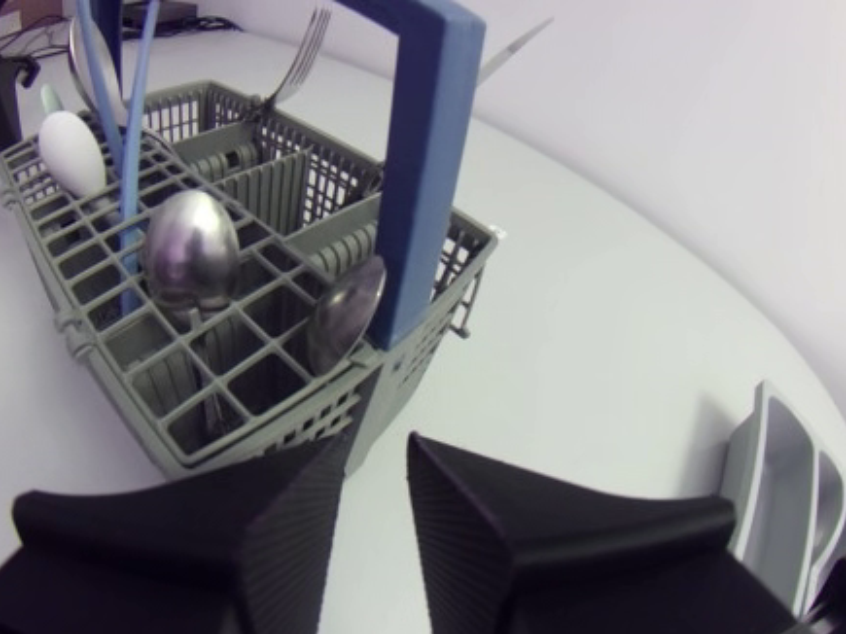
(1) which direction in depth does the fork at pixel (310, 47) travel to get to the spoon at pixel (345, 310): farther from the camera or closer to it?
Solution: closer
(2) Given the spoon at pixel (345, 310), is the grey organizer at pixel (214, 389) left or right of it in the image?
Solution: left
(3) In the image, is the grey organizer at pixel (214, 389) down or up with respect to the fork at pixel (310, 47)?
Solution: down
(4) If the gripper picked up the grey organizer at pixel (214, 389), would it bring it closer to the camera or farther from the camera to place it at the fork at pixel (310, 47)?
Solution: farther
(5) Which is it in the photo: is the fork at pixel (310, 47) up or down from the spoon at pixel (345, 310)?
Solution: up
